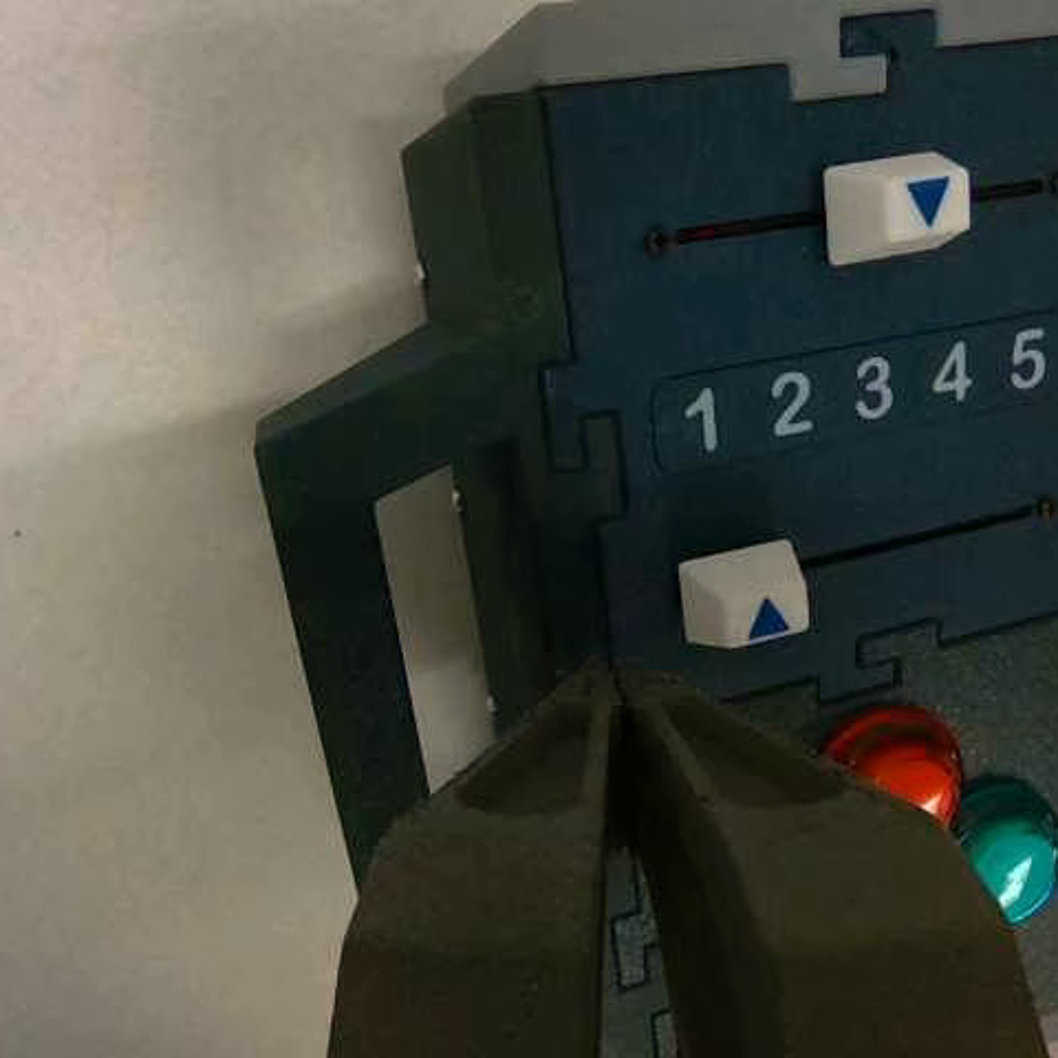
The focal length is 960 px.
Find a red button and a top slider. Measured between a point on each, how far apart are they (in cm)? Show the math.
Red button: pixel (898, 761), depth ≈ 17.0 cm
Top slider: pixel (898, 210), depth ≈ 13.1 cm
Offset in the image plane ≈ 8.6 cm
Depth offset = 17.0 − 13.1 = 3.9 cm
Total distance = √(offset in the image plane² + depth offset²) = √(8.6² + 3.9²) = 9.4 cm
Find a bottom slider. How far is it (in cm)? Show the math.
Position in the image: (743, 594)
Edge pixels: (681, 611), (806, 583)
Apparent size = √((806 − 681)² + (611 − 583)²) = 128 px
Real size ≈ 2.0 cm
Distance from the camera = focal length × real size ÷ apparent size = 960 × 2.0 ÷ 128 = 15.0 cm
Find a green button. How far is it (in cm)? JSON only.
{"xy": [1010, 847], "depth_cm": 18.2}
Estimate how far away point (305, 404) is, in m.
0.146
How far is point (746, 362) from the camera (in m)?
0.148
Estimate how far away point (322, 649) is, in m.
0.143
